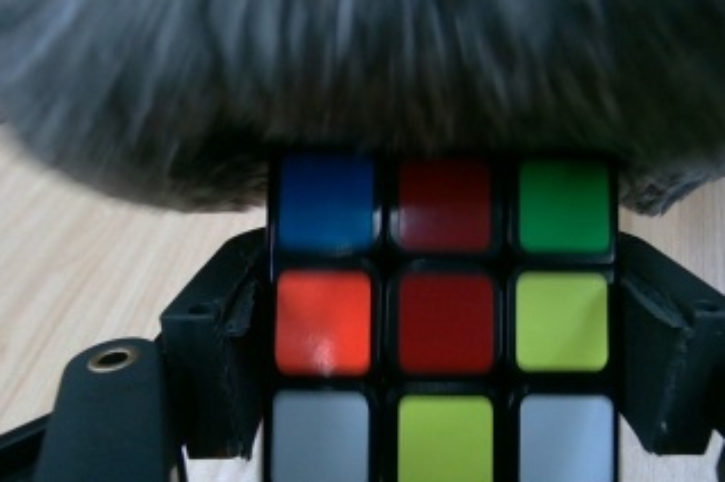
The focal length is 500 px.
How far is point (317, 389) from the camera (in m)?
0.08
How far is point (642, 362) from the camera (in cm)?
7.8
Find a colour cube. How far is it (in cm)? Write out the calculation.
Location: (439, 330)
Edges: (273, 327), (617, 327)
Apparent size = 617 - 273 = 344 px
Physical size ≈ 5.8 cm
Distance from the camera = focal length * physical size / apparent size = 500 * 5.8 / 344 = 8.4 cm
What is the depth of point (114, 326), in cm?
23.2
